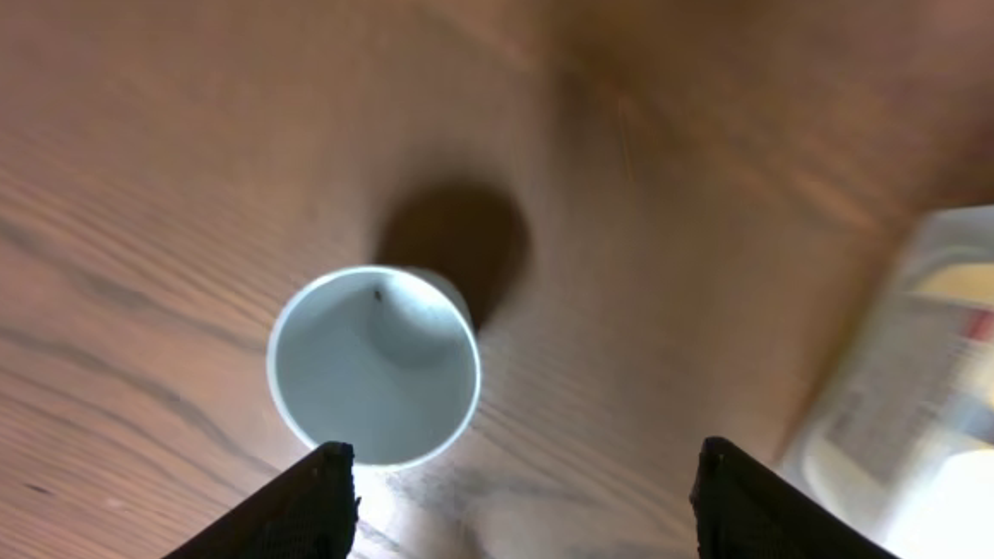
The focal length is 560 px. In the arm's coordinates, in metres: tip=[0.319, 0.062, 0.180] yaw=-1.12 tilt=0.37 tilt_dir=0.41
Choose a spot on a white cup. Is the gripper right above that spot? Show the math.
White cup: pixel (374, 350)
Where the gripper would land: (504, 305)
Gap right in the image: about -0.066 m
Gap up in the image: about -0.024 m
Image right, in the arm's axes = (cos(yaw), sin(yaw)) = (cos(-1.12), sin(-1.12)) = (0.436, -0.900)
Image up, in the arm's axes = (-sin(yaw), cos(yaw)) = (0.900, 0.436)
Move = gap right * image right + gap up * image up = -0.066 * (0.436, -0.900) + (-0.024) * (0.900, 0.436) = (-0.050, 0.049) m
Target = tip + move = (0.319, 0.062) + (-0.050, 0.049) = (0.269, 0.111) m
Length of the move = sqrt((-0.050)^2 + 0.049^2) = 0.070 m
Lined up (within 0.02 m)? 0.070 >= 0.02, so no
